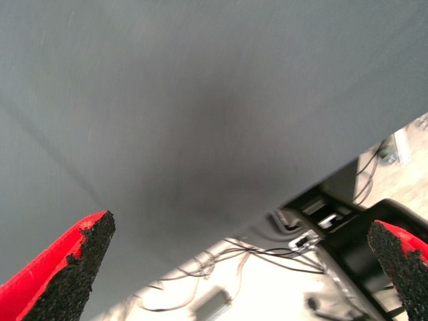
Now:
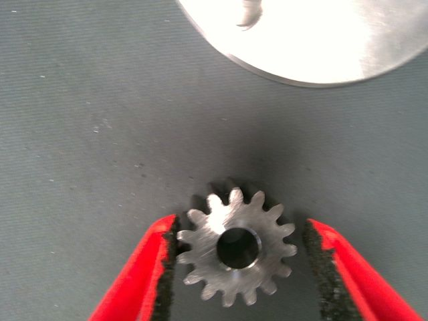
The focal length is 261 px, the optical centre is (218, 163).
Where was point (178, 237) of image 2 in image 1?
on the gripper
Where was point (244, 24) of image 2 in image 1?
out of view
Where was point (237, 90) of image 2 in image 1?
out of view
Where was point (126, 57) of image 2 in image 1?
out of view
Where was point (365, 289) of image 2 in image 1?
on the gripper
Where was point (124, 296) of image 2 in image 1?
on the gripper
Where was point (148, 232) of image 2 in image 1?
on the gripper
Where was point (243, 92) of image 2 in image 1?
out of view
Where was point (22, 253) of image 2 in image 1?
out of view
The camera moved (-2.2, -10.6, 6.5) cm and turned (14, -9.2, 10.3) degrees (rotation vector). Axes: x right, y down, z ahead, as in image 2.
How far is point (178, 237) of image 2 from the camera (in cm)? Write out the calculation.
Same point in image 1: it moves with the camera, so can't triangulate
Estimated depth ≈ 8.8 cm
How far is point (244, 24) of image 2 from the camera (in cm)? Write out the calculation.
Same point in image 1: out of view, so can't triangulate
Estimated depth ≈ 9.9 cm
